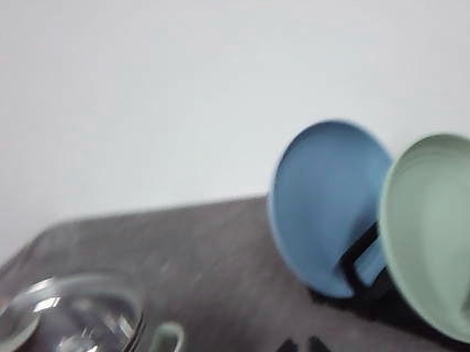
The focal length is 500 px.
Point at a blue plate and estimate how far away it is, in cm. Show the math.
Location: (331, 171)
Opposite edges: (299, 277), (349, 124)
Size in pixels = sqrt((349 - 299)**2 + (277 - 124)**2) = 161 px
True size ~ 18.5 cm
Distance = focal length * true size / size in pixels = 500 * 18.5 / 161 = 57.5 cm
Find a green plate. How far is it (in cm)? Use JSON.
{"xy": [456, 213], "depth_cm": 49.5}
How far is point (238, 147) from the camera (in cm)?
87.0
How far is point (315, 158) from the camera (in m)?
0.557
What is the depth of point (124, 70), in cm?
84.9
